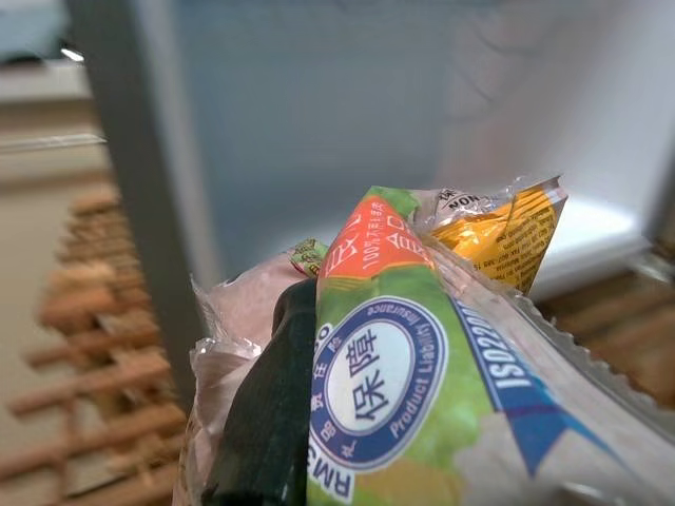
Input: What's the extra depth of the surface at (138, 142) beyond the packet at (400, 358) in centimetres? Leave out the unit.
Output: 10.9
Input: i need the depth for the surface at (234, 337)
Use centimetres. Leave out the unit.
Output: 10.2
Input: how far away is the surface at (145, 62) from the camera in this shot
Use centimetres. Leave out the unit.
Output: 15.8
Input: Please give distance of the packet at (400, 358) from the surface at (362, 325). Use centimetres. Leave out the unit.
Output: 0.7
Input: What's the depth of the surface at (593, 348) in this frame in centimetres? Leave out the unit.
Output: 31.3
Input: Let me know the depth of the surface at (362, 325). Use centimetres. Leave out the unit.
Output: 6.4
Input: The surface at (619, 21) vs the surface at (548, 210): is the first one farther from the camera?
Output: yes
